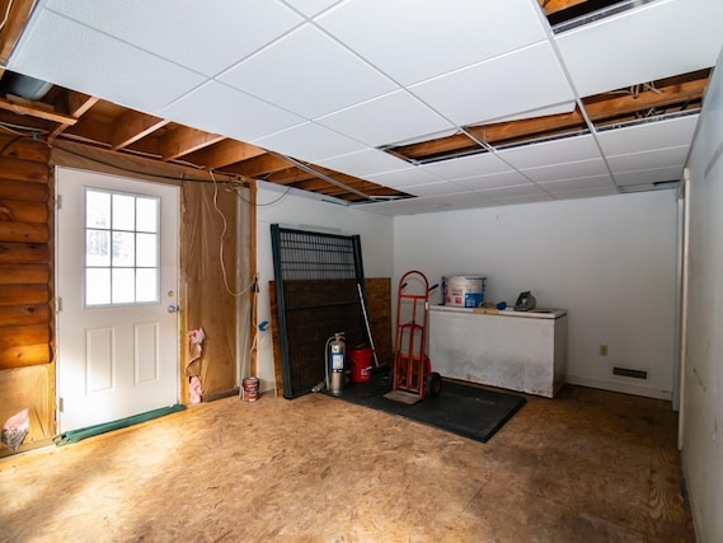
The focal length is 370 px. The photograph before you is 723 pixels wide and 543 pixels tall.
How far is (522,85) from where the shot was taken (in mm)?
1904

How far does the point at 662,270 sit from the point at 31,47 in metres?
5.44

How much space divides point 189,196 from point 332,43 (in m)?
2.65

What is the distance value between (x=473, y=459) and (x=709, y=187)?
2188mm

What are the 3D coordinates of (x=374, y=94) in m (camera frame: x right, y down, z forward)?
(0.06, -0.94, 2.00)

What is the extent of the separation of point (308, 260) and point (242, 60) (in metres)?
3.06

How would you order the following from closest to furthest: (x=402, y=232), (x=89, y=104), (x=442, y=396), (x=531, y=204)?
(x=89, y=104)
(x=442, y=396)
(x=531, y=204)
(x=402, y=232)

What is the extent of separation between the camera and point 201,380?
12.2ft

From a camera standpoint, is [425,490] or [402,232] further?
[402,232]

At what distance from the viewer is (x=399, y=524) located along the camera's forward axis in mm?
2085

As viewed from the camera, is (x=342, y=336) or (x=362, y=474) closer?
(x=362, y=474)

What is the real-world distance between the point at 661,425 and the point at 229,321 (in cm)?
422

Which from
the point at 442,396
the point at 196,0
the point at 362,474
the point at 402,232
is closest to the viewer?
the point at 196,0

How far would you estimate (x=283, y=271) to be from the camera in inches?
169

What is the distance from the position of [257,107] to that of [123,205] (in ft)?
6.22

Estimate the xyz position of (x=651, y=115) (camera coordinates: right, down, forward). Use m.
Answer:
(1.73, -0.94, 2.33)

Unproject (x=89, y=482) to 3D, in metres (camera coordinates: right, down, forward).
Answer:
(-1.79, 1.39, 2.38)

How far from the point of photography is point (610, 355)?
4.46 meters

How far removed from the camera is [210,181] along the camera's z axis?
3813 mm

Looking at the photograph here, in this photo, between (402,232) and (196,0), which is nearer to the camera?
(196,0)

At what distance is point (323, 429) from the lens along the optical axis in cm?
327

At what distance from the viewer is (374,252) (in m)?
5.74

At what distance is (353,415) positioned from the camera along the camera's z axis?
3.61 m
